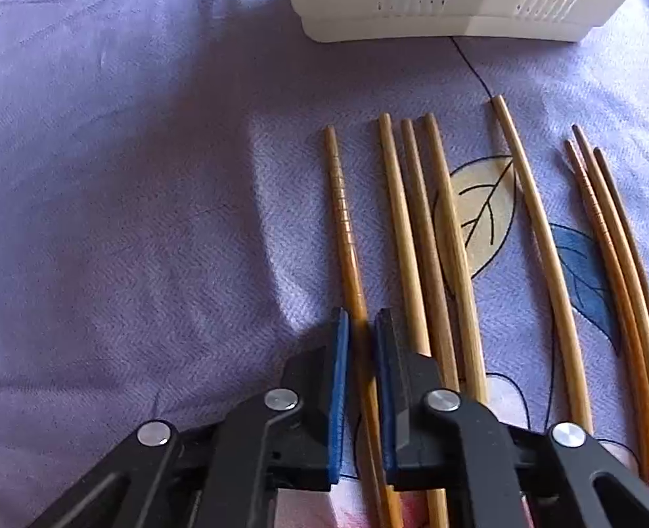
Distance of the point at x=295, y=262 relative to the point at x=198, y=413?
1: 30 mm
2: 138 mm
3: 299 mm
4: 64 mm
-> 4
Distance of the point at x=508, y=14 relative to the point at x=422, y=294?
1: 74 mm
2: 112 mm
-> 2
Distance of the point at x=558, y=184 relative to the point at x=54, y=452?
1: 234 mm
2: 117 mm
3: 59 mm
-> 1
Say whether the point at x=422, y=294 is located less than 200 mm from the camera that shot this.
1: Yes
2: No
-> 1
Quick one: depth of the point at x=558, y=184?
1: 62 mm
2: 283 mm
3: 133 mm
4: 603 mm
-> 3
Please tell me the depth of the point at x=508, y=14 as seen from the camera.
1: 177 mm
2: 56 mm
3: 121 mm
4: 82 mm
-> 3
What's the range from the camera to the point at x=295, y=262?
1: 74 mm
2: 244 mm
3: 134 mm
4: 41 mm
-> 3
